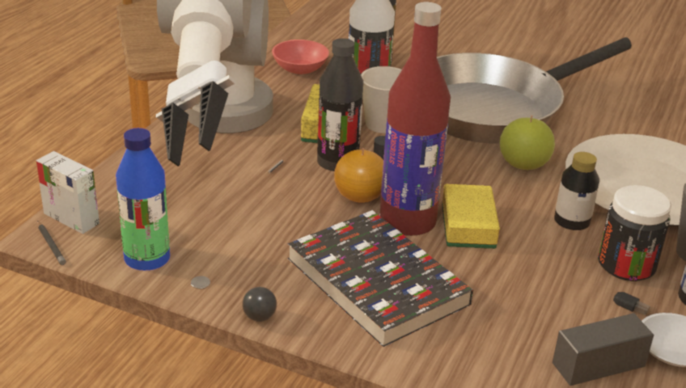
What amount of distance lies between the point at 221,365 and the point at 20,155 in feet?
3.443

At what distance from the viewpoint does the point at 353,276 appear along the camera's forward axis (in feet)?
3.898

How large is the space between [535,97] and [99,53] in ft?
7.022

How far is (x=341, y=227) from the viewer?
126.9 cm

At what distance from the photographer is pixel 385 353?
3.655 feet

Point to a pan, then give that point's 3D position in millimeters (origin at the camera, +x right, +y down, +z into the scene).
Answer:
[507, 90], at (269, -170, 1642)

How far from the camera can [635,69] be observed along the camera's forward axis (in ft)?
5.690

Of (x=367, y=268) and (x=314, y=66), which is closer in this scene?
(x=367, y=268)

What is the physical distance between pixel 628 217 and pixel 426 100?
0.278 metres

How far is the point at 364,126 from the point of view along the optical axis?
5.025 ft

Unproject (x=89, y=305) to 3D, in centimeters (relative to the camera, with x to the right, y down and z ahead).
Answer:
(-58.6, 25.9, 232.0)

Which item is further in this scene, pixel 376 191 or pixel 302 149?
pixel 302 149

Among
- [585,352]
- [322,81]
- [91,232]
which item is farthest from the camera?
[322,81]

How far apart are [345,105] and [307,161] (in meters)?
0.120

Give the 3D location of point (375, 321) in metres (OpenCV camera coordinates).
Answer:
(0.037, 0.142, 1.122)

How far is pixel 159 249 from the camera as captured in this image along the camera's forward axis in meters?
1.210

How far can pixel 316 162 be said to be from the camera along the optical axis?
1.439 m

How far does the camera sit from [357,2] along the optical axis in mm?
1540
